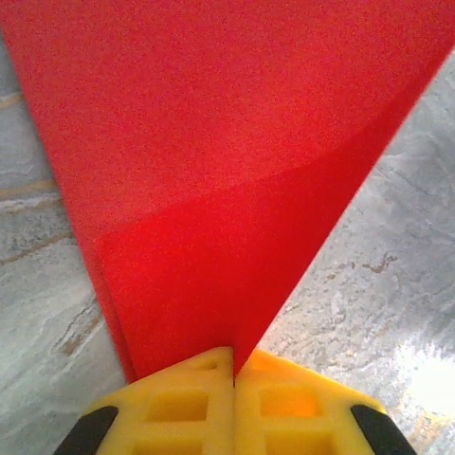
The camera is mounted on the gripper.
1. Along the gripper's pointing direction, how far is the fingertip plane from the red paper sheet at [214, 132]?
2.2 centimetres.
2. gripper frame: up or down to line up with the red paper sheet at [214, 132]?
Up.
